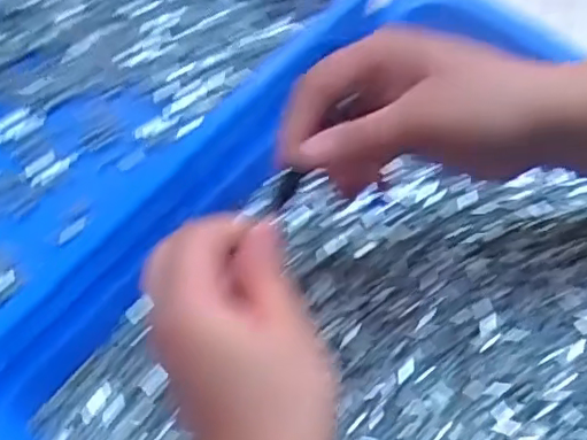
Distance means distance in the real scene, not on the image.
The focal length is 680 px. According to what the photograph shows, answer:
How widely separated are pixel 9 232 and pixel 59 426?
0.416ft

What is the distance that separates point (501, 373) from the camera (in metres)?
0.323

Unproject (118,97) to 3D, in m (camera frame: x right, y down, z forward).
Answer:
(-0.110, -0.077, 0.451)

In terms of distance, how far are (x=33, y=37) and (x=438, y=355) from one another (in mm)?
339

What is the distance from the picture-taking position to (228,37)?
1.508 ft

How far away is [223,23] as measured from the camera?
46.7 centimetres

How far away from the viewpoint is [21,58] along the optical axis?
47.1cm

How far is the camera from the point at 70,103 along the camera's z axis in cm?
45.1

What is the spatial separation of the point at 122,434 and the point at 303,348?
14.6 centimetres

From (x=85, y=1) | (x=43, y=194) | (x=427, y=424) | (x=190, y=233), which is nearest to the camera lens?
(x=190, y=233)

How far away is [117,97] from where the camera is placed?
451 mm

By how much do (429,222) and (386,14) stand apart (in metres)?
0.134

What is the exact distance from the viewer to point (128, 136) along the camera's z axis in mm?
436

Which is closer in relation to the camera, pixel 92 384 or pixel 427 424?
pixel 427 424

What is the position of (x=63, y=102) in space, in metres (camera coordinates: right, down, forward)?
(-0.145, -0.073, 0.452)

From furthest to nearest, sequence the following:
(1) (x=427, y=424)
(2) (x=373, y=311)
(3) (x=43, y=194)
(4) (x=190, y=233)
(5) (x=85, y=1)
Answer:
(5) (x=85, y=1) → (3) (x=43, y=194) → (2) (x=373, y=311) → (1) (x=427, y=424) → (4) (x=190, y=233)

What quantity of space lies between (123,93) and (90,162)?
2.00 inches

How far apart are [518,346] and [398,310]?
6.3 cm

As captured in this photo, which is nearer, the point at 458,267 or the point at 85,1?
the point at 458,267

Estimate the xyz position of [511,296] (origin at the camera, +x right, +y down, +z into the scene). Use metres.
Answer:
(0.114, 0.040, 0.350)

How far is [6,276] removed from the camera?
40.2cm

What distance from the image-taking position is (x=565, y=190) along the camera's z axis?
1.245ft

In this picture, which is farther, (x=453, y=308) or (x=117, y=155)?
(x=117, y=155)
